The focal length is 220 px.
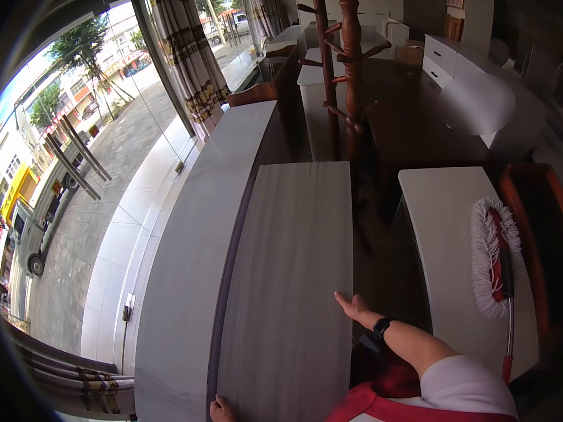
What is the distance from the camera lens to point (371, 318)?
17.75 inches

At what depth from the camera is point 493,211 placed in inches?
19.53

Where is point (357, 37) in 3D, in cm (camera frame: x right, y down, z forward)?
(21.0, -53.2, 47.5)

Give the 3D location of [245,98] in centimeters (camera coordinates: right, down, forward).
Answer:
(-25.3, -72.1, 127.1)

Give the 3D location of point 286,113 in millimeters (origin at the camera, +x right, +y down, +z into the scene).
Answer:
(21, -618, 1285)

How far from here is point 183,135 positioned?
7.906ft

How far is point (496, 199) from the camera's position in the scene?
20.26 inches

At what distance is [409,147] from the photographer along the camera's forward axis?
1293mm

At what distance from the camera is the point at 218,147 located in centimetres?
239.7

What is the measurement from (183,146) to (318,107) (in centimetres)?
174.1

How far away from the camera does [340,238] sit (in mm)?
671

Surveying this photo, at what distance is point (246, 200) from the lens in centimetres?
87.2

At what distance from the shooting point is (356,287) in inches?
53.69

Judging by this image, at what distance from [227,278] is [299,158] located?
3.733ft

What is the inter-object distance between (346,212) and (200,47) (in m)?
2.00

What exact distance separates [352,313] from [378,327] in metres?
0.10
